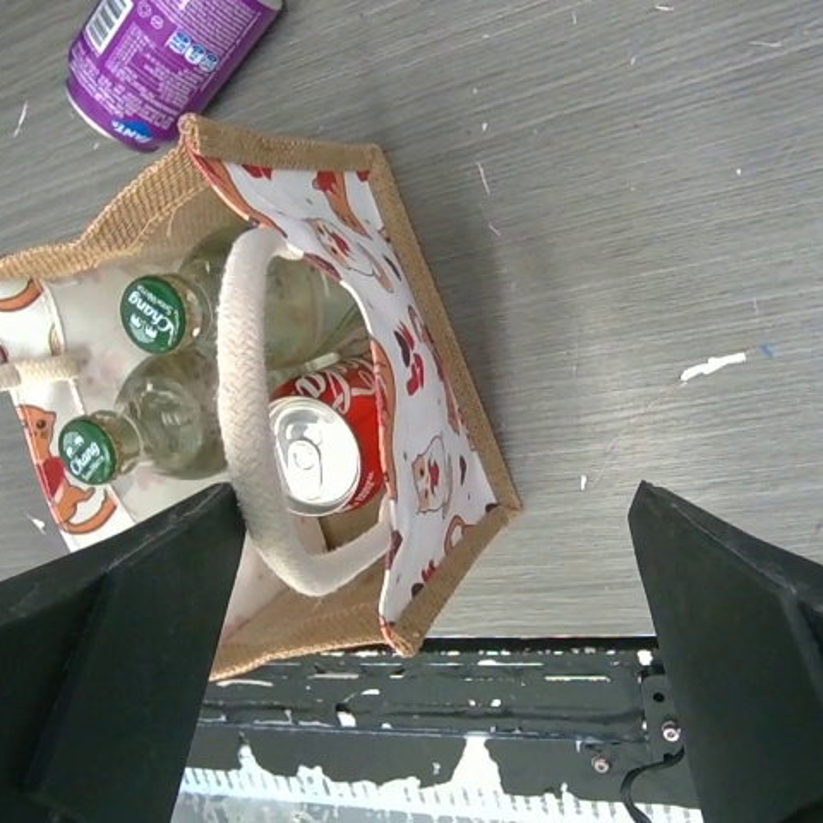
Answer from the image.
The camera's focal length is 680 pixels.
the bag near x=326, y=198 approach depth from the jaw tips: 7.2 in
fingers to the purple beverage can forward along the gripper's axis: 10.2 in
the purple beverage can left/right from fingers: Left by 5.5 in
